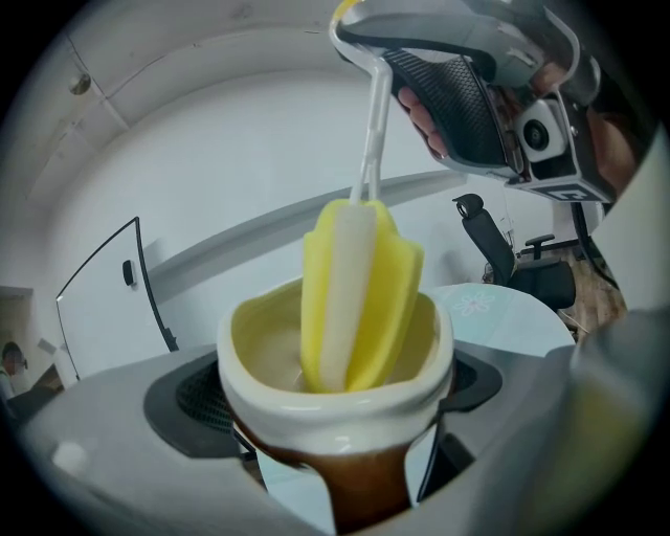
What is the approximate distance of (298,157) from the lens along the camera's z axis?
929 mm

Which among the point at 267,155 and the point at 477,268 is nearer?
the point at 267,155

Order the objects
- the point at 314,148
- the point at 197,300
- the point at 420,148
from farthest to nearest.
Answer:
1. the point at 420,148
2. the point at 314,148
3. the point at 197,300

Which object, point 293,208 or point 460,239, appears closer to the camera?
point 293,208

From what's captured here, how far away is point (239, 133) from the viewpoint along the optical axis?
830mm

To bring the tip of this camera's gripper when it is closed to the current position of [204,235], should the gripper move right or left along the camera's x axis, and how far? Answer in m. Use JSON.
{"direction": "left", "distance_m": 0.732}

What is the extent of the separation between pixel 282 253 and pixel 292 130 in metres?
0.928

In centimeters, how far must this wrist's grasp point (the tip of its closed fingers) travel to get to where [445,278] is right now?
161.1

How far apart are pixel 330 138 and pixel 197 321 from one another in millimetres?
1583

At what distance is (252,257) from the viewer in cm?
93.7

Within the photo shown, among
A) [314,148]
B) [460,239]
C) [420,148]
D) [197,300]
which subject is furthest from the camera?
[460,239]

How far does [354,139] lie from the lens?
108.1cm

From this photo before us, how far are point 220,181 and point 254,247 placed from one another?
47.1 centimetres

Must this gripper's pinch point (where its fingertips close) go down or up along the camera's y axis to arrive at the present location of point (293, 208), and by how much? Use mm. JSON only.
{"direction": "up", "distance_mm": 400}

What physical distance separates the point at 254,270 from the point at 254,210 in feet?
1.198

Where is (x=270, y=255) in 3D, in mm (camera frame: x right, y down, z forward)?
(-415, -50, 968)

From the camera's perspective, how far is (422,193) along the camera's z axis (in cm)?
142.7

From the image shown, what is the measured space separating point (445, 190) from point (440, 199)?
0.233m

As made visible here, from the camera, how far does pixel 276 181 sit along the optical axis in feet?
2.855

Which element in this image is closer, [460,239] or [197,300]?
[197,300]

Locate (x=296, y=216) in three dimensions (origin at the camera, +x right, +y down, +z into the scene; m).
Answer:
(-0.267, -0.330, 1.048)

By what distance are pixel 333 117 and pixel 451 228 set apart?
1.598m

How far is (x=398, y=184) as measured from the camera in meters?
1.347

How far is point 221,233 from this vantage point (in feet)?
2.518

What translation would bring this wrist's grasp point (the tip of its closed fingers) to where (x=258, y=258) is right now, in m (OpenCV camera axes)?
(-0.500, -0.090, 0.835)

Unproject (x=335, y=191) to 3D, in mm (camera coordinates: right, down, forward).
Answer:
(0, -473, 970)

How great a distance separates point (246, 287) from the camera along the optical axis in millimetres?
901
